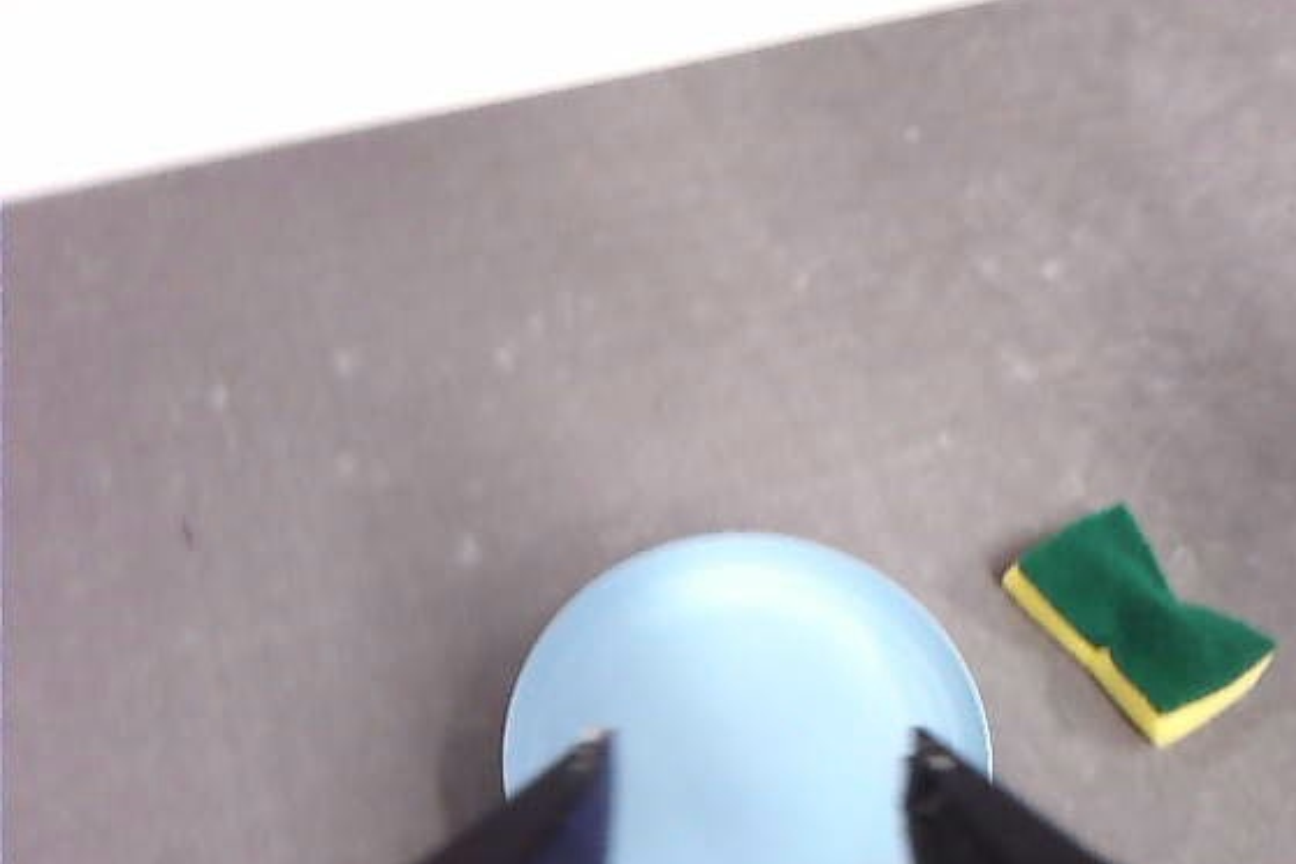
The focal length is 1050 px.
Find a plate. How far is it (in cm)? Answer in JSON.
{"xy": [747, 668], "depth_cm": 47.7}
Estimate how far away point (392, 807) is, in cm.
43.4
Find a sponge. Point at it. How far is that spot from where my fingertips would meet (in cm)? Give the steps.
Where the fingertips would meet: at (767, 805), depth: about 12.3 cm
Sponge: at (1137, 624), depth: about 47.3 cm
Forward = object depth - fingertip depth = 47.3 - 12.3 = 35.0 cm
Right of the fingertips: about 16.8 cm
Down from the fingertips: about 0.2 cm
Distance = sqrt(forward^2 + right^2 + down^2) = sqrt(35.0^2 + 16.8^2 + 0.2^2) = 38.8 cm
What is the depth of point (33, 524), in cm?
50.2
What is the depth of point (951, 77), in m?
0.76
